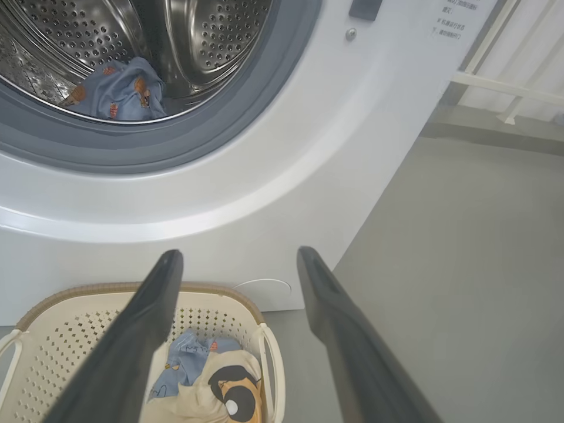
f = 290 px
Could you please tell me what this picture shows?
It shows an open front-loading washing machine with a blue patterned cloth inside, and a cream basket holding more fabric items below it, seen between two gripper fingers.
Compute the norm of the vector from the surface at x=460, y=386 to the perforated steel drum at pixel x=201, y=36. Give it in centimetres.
70.6
I'd like to know the distance between the surface at x=298, y=328 and the surface at x=331, y=224. Give it in centimetres.
22.8
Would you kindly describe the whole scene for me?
A white front-loading washer fills the upper left of the view, with a bluish patterned cloth lying in its metal drum. Beneath it, a cream perforated basket with a tan rim holds blue and cream fabric, some of it with a cartoon-like print. Two dark, blurred gripper fingers reach in from the bottom, and a plain grey floor stretches off to the right.
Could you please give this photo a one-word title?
Laundry
how far away is the perforated steel drum at pixel x=201, y=36 from the camera in this shot
Give it in centimetres.
45.0
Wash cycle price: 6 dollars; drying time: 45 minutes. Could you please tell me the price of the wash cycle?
The wash cycle costs 6 dollars.
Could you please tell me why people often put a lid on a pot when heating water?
A lid keeps heat and steam in, so the water boils faster and uses less energy.
